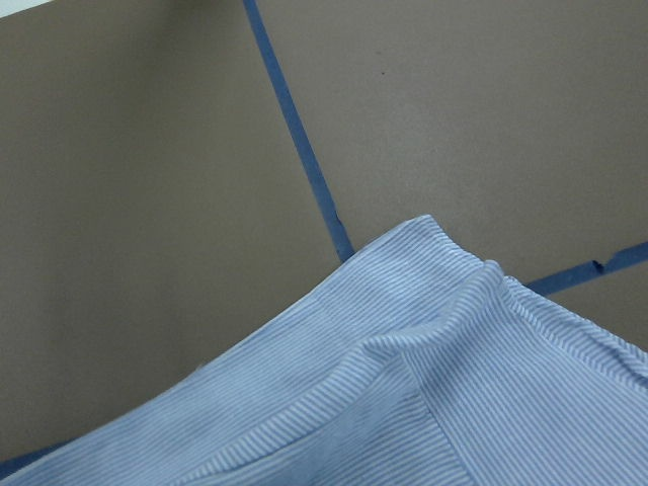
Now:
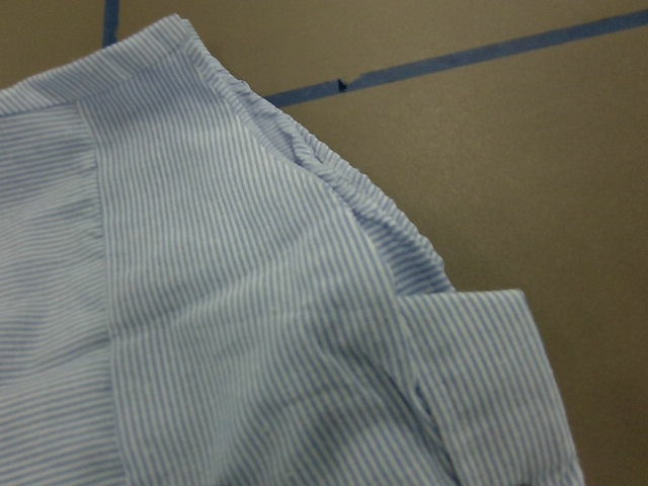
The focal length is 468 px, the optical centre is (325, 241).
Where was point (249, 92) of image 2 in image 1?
[528, 290]
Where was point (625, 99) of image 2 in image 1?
out of view
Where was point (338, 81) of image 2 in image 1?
[594, 262]
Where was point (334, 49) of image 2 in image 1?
[573, 226]
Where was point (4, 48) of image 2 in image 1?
[225, 241]
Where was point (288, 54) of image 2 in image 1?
[529, 234]
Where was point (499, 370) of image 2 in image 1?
out of view
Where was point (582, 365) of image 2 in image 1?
out of view
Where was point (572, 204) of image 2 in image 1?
out of view
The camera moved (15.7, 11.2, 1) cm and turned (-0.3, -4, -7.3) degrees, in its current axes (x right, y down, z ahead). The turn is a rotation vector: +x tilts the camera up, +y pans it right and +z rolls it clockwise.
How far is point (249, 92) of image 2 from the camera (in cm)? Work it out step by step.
In image 1: (528, 290)
Lens distortion: small
With the camera's turn undone = (528, 290) rotated by (0.3, 4, 7.3) degrees = (560, 317)
Disparity in x = 560 - 249 = 311 px
Pixels from centre = 560 - 325 = 235 px
Depth = (focal length * move right - pixels from centre * move ahead) / disparity = (468 * 15.7 - 235 * 1) / 311 = (7347.6 - 235) / 311 = 7112.6 / 311 = 22.9 cm
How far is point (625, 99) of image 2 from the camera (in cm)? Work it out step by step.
In image 1: out of view, so can't triangulate
Depth: about 21.0 cm
